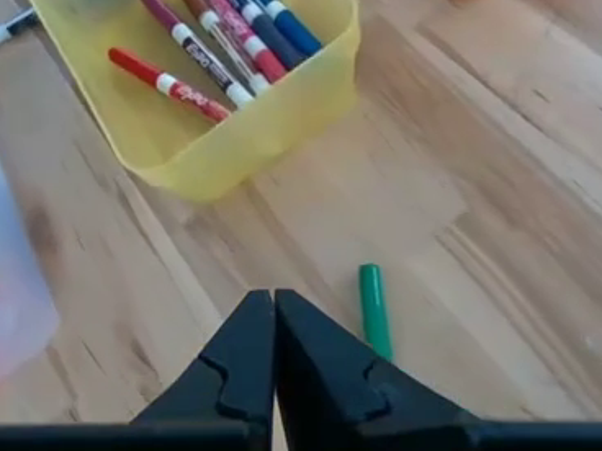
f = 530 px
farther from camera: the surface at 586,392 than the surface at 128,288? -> no
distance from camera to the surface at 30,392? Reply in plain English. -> I'd say 27.3 cm.
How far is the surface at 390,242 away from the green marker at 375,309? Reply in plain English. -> Roughly 3.6 cm.
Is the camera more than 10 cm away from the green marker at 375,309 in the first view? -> yes
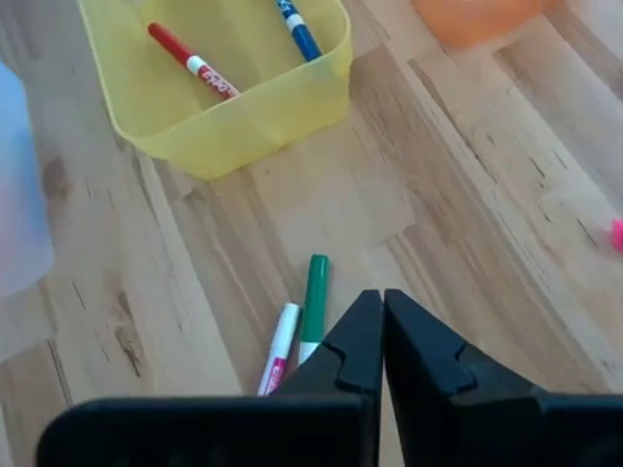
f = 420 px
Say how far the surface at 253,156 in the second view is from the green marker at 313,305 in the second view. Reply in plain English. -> Around 9.9 cm.
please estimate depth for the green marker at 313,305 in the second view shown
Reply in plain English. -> 22.2 cm.
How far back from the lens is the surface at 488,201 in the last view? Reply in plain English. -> It's roughly 22.8 cm from the lens.
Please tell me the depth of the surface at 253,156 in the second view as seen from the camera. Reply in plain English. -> Approximately 26.0 cm.
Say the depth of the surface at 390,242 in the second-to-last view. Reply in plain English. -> The surface at 390,242 in the second-to-last view sits about 26.4 cm away.
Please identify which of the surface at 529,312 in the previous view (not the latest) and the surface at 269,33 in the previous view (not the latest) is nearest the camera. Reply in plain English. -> Pretty sure it's the surface at 529,312 in the previous view (not the latest).
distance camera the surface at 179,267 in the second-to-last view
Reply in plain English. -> Close to 28.1 cm.
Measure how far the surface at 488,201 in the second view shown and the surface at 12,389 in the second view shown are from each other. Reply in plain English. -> About 29.2 cm.
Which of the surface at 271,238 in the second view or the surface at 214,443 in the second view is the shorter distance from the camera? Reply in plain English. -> The surface at 214,443 in the second view, I think.
